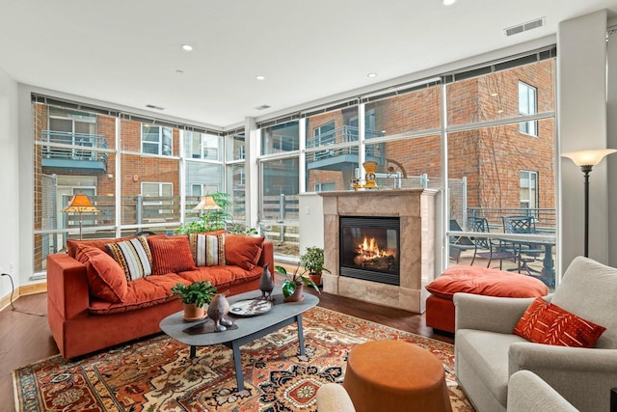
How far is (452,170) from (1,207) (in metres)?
5.36

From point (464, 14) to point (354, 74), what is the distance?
1.52m

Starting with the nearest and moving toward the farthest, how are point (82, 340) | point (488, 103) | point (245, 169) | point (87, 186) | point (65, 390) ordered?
point (65, 390) → point (82, 340) → point (488, 103) → point (87, 186) → point (245, 169)

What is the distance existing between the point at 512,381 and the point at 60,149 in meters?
5.94

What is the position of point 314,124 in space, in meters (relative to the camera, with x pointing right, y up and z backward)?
(0.10, 1.35, -5.46)

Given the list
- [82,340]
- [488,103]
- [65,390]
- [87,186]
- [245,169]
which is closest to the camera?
[65,390]

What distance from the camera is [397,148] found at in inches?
176

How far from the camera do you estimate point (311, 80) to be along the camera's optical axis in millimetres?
4328

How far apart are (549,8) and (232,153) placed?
5.51 m

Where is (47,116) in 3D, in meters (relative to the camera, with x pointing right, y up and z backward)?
(-3.76, 1.29, -4.72)

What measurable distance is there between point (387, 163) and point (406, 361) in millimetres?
3326

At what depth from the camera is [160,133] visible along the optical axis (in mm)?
5996

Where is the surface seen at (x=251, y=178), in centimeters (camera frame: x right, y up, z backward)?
(-109, 51, -620)

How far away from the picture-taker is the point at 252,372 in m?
2.28

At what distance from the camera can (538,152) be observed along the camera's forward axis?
3.47 metres

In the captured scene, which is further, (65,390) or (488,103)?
(488,103)

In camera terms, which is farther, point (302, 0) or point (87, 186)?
point (87, 186)

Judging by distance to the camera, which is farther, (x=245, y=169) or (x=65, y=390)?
(x=245, y=169)

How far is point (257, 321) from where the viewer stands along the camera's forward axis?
224 cm

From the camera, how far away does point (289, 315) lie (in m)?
2.35

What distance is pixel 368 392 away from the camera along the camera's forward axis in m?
1.44

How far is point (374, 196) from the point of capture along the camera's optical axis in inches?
156

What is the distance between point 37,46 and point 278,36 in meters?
2.45
